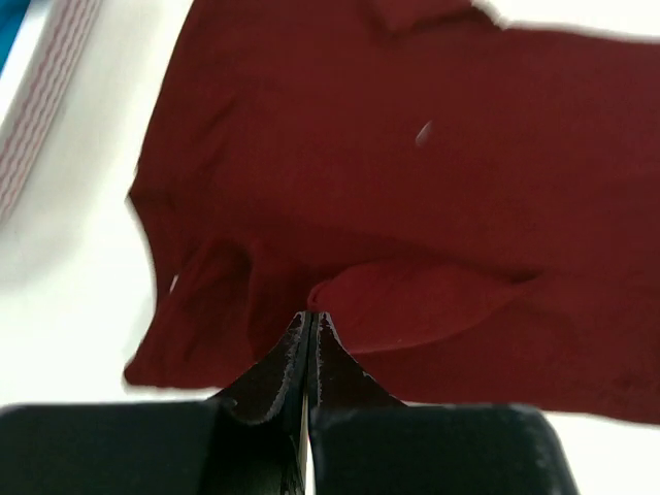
the point at <101, 33> depth (cm) = 28
sensor-to-point at <627, 341> distance (cm) = 36
depth of the point at <133, 182> (cm) = 28
